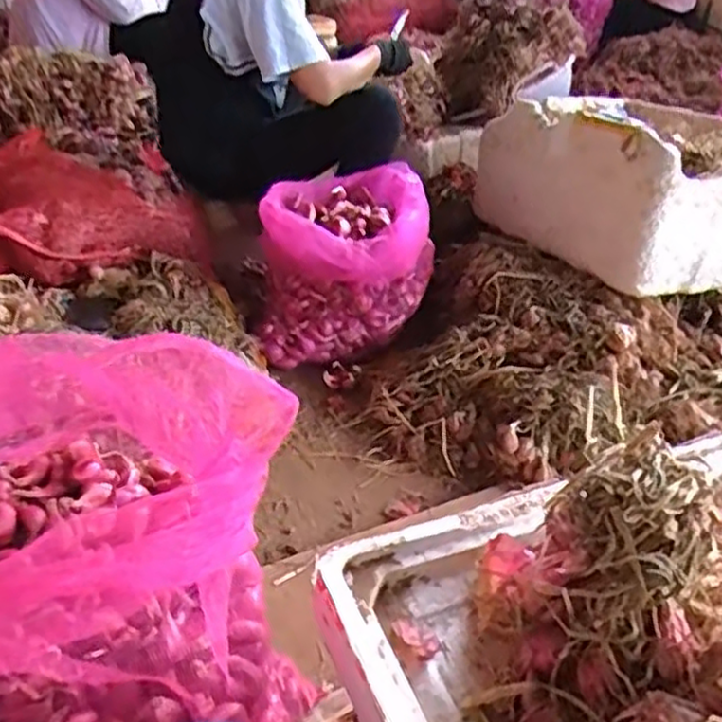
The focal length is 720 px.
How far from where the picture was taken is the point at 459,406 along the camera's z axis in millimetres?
1231

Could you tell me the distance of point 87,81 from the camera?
71.89 inches

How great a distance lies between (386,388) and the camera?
1.271 meters

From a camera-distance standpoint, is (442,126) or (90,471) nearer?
(90,471)

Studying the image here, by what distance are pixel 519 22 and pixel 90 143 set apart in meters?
1.116

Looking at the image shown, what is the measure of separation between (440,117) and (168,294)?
92.3 cm

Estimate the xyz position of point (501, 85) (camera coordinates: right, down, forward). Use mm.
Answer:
(352, -688, 1791)

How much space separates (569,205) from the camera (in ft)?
4.557

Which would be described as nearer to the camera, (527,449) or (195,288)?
(527,449)

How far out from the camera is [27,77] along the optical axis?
174.4 cm

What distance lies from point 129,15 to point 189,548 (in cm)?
243.4

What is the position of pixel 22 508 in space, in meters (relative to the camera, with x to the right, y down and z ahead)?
(-0.251, 0.109, 0.531)

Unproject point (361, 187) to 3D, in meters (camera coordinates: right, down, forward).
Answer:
(0.001, -0.352, 1.451)

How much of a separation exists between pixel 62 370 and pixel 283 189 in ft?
2.750

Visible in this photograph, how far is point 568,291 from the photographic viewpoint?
1326 mm

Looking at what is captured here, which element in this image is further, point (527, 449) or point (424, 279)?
point (424, 279)

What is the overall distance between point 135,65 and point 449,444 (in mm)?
1521

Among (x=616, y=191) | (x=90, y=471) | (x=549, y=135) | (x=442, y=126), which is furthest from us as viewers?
(x=442, y=126)

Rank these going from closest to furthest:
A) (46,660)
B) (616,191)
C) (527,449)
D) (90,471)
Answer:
(46,660), (90,471), (527,449), (616,191)

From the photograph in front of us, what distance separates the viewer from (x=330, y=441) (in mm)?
1227

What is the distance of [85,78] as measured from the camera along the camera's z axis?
181.6 cm

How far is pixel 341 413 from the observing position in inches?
50.64

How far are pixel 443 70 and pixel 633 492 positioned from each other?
1.736m
